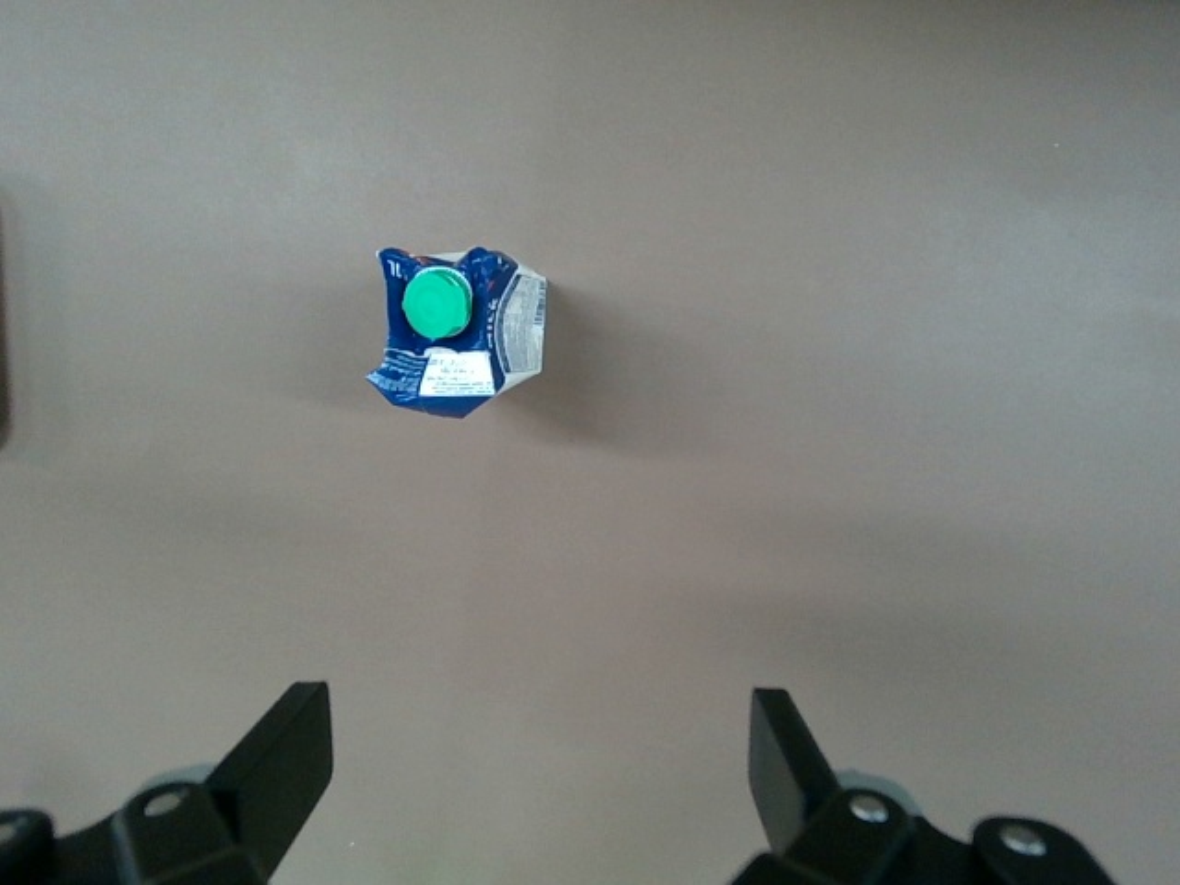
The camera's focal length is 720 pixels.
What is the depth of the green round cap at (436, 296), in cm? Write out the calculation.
Physical size ~ 3.2 cm
Edge pixels: (436, 268), (436, 338)
Size in pixels = 338 - 268 = 70 px
Depth = focal length * physical size / size in pixels = 720 * 3.2 / 70 = 32.9 cm
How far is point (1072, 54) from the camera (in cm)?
48.3
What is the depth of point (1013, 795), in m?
0.586
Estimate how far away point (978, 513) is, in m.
0.544
